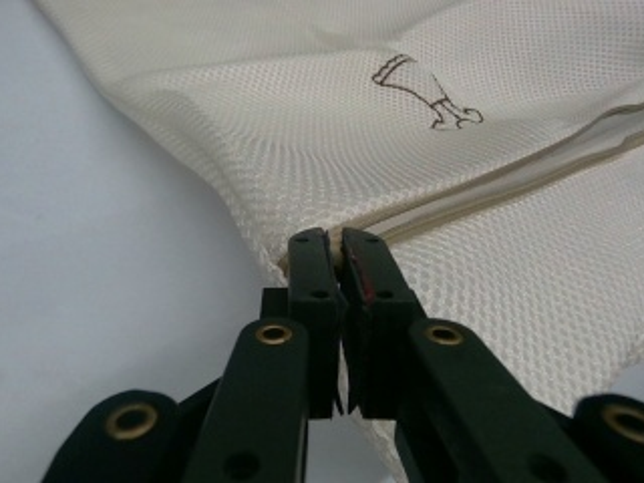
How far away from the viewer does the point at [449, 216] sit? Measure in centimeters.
17.8 cm from the camera.

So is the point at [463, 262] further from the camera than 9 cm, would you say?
Yes.

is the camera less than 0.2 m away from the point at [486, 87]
No.

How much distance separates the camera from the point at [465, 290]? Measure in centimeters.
I'd estimate 15.9 cm.

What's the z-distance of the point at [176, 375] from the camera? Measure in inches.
It's roughly 6.6 in from the lens.

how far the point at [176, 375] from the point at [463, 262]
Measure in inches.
About 4.7 in apart.

